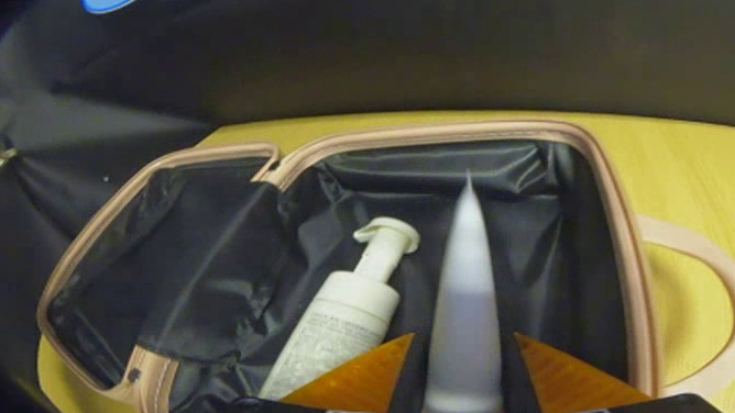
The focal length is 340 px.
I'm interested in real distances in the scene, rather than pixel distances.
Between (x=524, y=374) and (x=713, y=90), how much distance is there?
1.264 ft

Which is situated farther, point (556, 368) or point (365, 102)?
point (365, 102)

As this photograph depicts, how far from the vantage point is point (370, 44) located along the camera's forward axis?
0.313m

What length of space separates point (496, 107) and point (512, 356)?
33.5 centimetres

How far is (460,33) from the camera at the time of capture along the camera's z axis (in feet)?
0.882

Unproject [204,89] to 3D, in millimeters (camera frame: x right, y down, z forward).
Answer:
(-300, -226, 472)

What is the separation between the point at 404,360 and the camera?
111 millimetres

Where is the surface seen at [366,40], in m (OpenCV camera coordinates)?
(-0.014, -0.199, 0.309)

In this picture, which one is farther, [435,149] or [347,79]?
[347,79]

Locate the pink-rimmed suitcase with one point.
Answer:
(627, 247)

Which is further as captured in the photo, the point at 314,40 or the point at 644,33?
the point at 314,40

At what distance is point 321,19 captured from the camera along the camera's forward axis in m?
0.291

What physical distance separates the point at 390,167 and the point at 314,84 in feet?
0.767

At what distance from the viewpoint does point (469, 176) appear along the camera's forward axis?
21.8cm

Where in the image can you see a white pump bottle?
(341, 313)

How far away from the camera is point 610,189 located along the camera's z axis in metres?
0.146

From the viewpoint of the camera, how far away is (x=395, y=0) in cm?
25.1

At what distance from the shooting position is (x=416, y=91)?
371 millimetres

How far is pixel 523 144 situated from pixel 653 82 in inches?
8.19

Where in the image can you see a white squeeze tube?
(464, 324)
